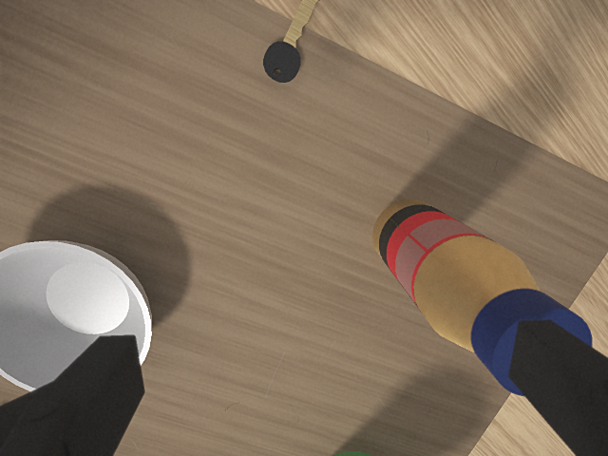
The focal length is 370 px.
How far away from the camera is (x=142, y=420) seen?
249mm

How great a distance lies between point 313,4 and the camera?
7.22 inches

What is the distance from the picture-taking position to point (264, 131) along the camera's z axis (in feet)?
0.662

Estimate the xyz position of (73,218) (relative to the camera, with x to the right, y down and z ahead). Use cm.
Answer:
(-12.9, -0.6, 20.8)

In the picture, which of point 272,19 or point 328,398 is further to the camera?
point 328,398

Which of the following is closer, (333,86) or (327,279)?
(333,86)

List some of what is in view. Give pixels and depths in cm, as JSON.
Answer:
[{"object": "bowl", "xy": [64, 308], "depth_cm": 21.9}, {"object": "key", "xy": [286, 48], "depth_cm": 18.8}, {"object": "bottle", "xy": [465, 283], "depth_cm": 12.8}]

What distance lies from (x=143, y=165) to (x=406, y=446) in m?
0.261

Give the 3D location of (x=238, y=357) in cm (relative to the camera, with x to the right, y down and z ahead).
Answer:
(-4.2, 8.4, 24.0)

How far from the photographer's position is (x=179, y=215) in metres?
0.212

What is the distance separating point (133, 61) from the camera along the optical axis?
188 millimetres

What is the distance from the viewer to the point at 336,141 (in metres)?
0.206

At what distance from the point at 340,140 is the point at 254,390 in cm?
17.2

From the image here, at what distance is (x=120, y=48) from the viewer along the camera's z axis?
18.6 cm

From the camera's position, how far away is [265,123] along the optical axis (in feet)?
0.658

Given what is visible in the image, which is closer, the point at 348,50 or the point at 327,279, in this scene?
the point at 348,50

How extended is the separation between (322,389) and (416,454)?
0.306 ft

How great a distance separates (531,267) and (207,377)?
220 mm
